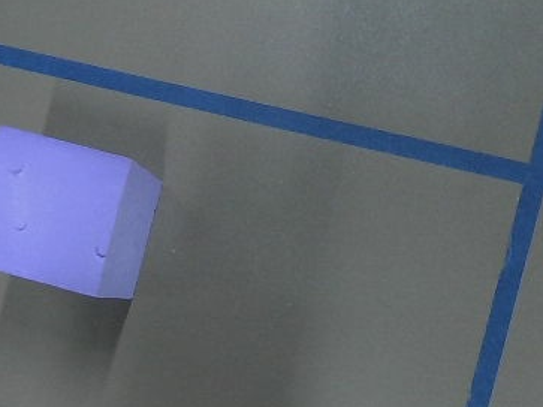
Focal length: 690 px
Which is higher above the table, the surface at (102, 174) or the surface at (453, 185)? It's the surface at (102, 174).
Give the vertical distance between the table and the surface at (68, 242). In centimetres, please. It's 6.0 centimeters up.
